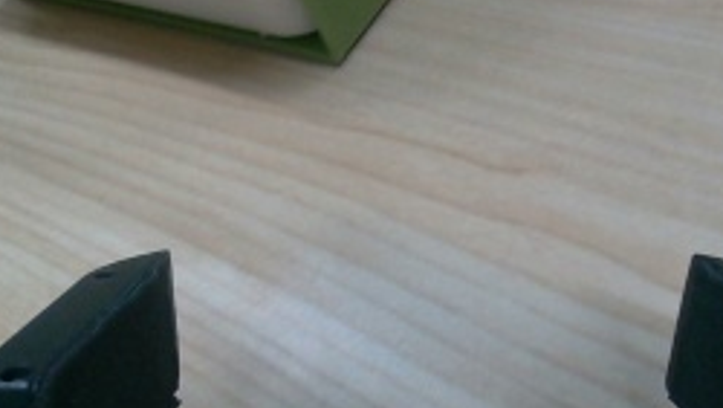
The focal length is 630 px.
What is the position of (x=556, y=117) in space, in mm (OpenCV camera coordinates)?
(51, -22, 166)

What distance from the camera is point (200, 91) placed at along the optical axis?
18.7cm

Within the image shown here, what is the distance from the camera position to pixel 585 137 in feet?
0.525

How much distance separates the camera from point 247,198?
156mm

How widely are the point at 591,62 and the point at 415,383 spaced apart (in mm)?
110

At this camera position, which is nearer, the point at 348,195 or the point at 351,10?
the point at 348,195

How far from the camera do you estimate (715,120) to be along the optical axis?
0.160 m

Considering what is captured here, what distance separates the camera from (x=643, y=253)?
0.135 metres

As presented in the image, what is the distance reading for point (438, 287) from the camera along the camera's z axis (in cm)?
13.4

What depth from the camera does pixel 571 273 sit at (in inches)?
5.24

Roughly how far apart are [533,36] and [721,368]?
0.421 ft

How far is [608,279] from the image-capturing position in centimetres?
13.1

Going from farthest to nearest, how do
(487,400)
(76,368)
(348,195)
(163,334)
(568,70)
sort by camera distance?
(568,70) → (348,195) → (487,400) → (163,334) → (76,368)

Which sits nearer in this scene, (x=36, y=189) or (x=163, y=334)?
(x=163, y=334)

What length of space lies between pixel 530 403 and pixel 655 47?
11.7 centimetres

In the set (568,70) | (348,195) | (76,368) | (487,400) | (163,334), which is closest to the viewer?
(76,368)

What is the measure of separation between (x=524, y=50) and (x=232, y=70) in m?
0.086

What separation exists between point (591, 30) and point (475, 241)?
0.087 m

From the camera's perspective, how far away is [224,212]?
0.154 metres

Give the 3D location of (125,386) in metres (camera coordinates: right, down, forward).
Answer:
(-0.029, 0.023, 0.076)

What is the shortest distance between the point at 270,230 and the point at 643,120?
0.098 metres

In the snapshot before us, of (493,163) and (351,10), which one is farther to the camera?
(351,10)

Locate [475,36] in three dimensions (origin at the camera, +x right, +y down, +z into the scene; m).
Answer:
(0.034, -0.050, 0.193)
